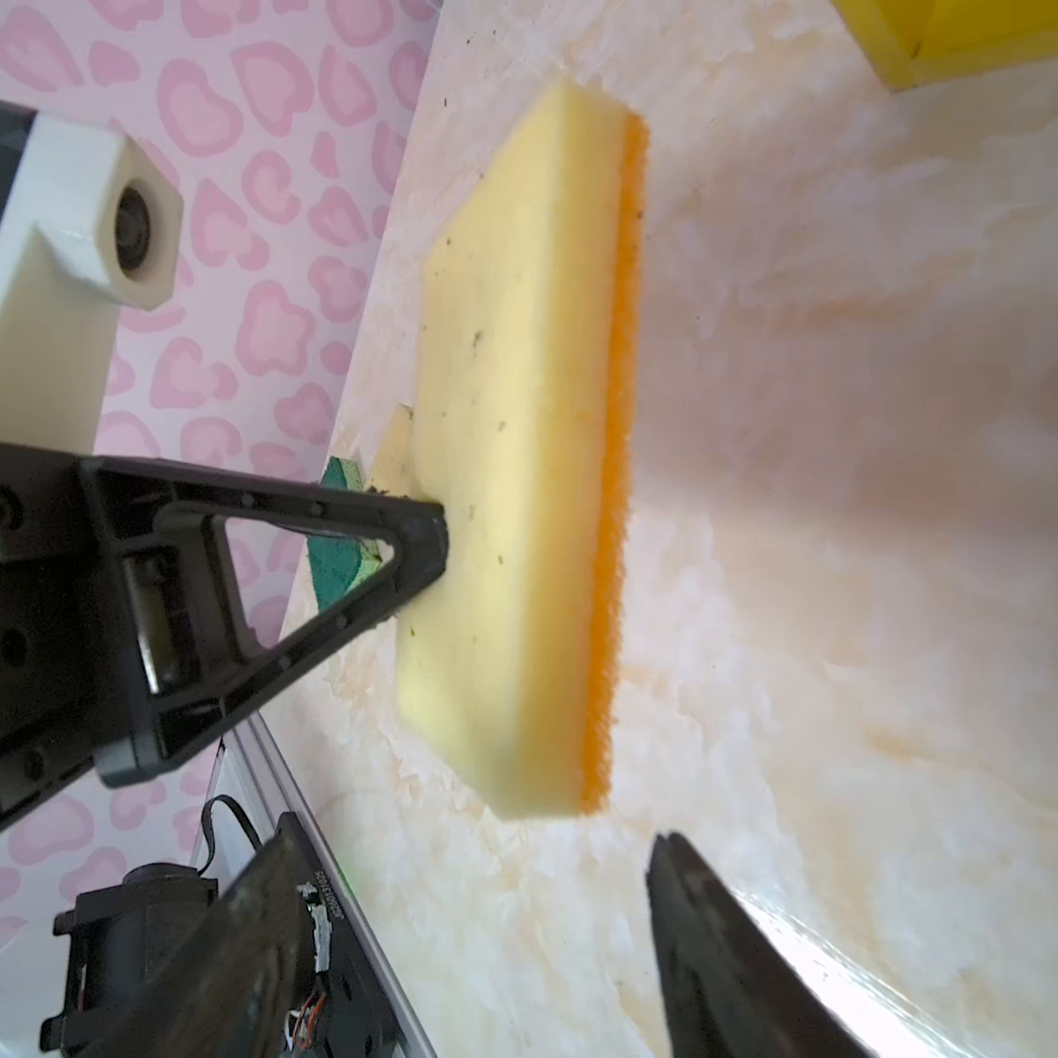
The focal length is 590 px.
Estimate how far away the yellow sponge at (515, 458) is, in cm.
9.8
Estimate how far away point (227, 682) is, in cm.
13.0
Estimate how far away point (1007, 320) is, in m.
0.168
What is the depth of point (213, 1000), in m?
0.065
